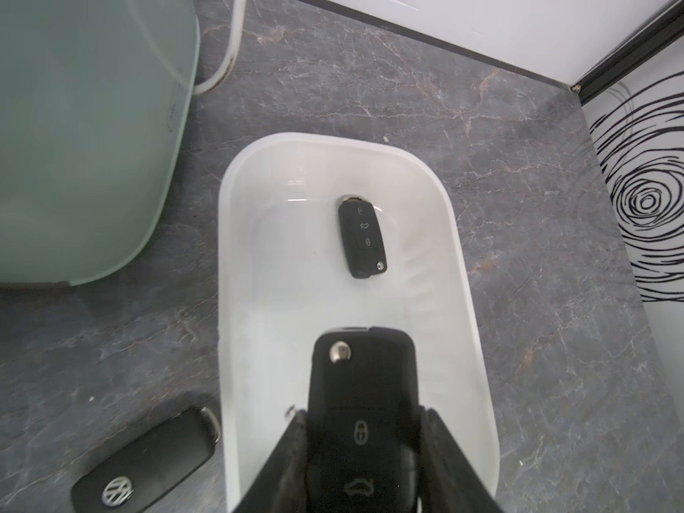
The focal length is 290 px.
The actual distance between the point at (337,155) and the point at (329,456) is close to 17.1 cm.
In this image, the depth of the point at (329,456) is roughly 7.8 cm.
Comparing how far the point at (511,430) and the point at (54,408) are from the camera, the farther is the point at (511,430).
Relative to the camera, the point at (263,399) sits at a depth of 20.1 cm.
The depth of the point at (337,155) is 20.3 cm.
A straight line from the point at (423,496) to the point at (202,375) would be 16.8 cm long.
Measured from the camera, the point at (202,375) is 19.9 cm away.
